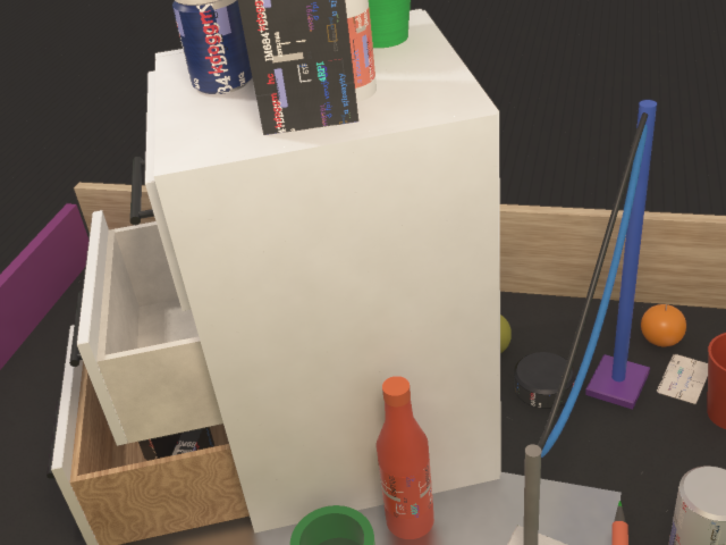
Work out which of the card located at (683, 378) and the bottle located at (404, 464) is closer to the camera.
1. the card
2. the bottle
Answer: 2. the bottle
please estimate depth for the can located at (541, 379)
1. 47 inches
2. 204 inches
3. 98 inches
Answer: 1. 47 inches
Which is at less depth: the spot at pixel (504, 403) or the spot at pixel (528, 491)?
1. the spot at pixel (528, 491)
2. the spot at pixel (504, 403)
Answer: 1. the spot at pixel (528, 491)
